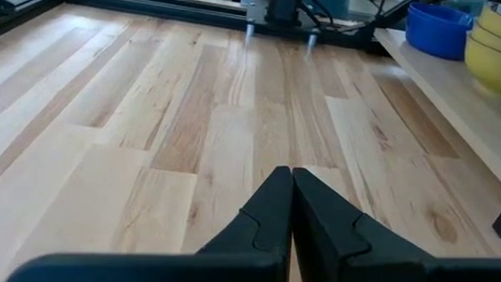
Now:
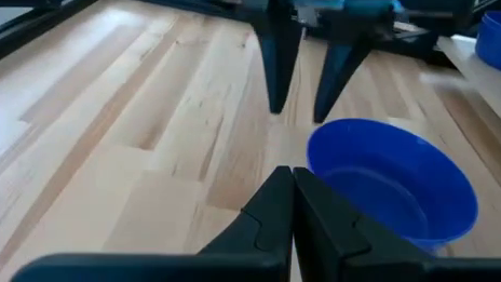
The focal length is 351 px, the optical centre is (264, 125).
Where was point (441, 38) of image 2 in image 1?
[377, 30]
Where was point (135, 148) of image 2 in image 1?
[85, 126]
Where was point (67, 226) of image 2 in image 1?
[18, 188]
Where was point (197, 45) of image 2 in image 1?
[149, 44]
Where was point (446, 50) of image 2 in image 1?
[381, 40]
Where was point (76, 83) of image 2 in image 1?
[30, 76]
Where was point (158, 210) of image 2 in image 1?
[104, 173]
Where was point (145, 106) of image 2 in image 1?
[96, 93]
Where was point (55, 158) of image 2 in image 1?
[8, 136]
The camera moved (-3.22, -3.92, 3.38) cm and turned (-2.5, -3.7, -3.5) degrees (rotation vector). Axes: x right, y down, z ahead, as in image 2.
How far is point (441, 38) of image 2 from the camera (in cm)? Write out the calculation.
Same point in image 1: (377, 30)
Lens distortion: small
With the camera's turn undone = (377, 30) rotated by (2.5, 3.7, 3.5) degrees = (411, 19)
Disparity in x = 411 - 441 = -30 px
Pixels from centre = 411 - 264 = 147 px
Depth = (focal length * move right - pixels from centre * move ahead) / disparity = (351 * (-3.22) - 147 * 3.38) / (-30) = (-1130.22 - 496.86) / (-30) = -1627.08 / (-30) = 54.2 cm
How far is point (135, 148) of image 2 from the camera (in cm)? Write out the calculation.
Same point in image 1: (85, 126)
Lens distortion: small
With the camera's turn undone = (85, 126) rotated by (2.5, 3.7, 3.5) degrees = (113, 101)
Disparity in y = 101 - 148 = -47 px
Pixels from centre = 101 - 125 = -24 px
Depth = (focal length * move down - pixels from centre * move ahead) / disparity = (351 * (-3.92) - (-24) * 3.38) / (-47) = (-1375.92 - (-81.12)) / (-47) = -1294.8 / (-47) = 27.5 cm
